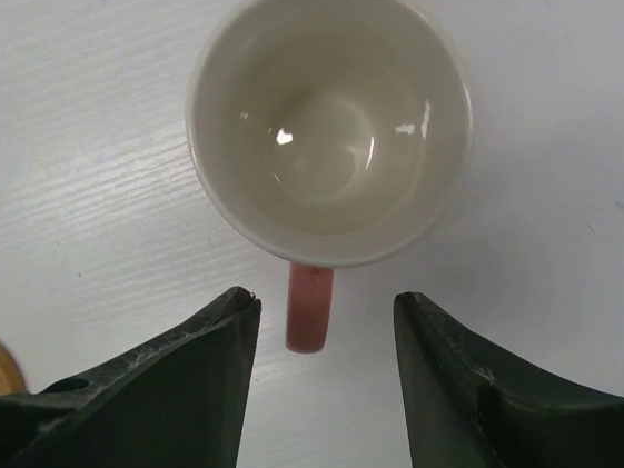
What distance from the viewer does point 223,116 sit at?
5.64 inches

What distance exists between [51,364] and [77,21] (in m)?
0.166

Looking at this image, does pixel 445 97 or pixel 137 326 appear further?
pixel 137 326

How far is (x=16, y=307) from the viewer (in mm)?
240

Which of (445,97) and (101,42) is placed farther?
(101,42)

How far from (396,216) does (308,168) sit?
90mm

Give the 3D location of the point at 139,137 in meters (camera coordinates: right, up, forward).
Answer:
(-0.082, 0.046, 0.234)

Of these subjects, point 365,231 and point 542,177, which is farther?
point 542,177

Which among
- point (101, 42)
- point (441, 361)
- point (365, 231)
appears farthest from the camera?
point (101, 42)

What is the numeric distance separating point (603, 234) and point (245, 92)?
0.200 m

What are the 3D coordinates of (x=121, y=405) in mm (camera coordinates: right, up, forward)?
(-25, -22, 63)

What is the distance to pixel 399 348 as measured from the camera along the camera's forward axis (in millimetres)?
144

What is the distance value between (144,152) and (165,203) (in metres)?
0.026

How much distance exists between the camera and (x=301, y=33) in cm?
14.9

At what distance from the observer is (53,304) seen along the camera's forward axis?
241mm

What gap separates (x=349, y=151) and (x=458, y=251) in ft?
0.248

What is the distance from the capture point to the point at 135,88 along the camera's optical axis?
9.14 inches

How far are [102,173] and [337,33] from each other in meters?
0.141

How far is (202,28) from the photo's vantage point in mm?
230

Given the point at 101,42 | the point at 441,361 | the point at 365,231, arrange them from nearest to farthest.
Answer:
the point at 441,361 < the point at 365,231 < the point at 101,42

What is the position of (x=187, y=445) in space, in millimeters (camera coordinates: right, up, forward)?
(-21, -36, 82)

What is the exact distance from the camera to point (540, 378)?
0.261 ft

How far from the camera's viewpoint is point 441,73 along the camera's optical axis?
0.476ft
